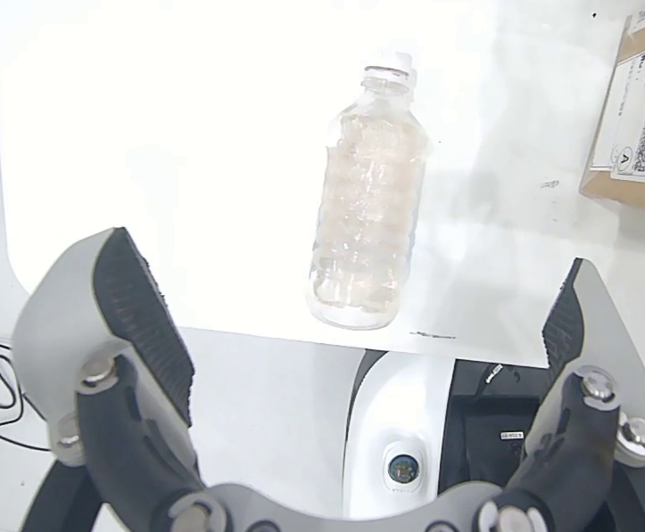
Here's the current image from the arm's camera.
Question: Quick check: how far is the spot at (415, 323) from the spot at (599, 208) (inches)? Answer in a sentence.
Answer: From the spot at (415, 323) to the spot at (599, 208) it is 6.5 inches.

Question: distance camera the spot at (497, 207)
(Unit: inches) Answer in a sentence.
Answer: From the look of it, the spot at (497, 207) is 12.1 inches from the camera.

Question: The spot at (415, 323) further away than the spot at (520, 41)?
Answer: Yes.

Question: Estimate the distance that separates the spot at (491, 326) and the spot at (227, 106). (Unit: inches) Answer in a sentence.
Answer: The spot at (491, 326) and the spot at (227, 106) are 10.5 inches apart.

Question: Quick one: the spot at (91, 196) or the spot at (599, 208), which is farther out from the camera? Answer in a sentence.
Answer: As for the spot at (599, 208) and the spot at (91, 196), the farther away is the spot at (91, 196).

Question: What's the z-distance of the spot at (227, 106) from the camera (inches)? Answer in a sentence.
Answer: The spot at (227, 106) is at a depth of 12.4 inches.

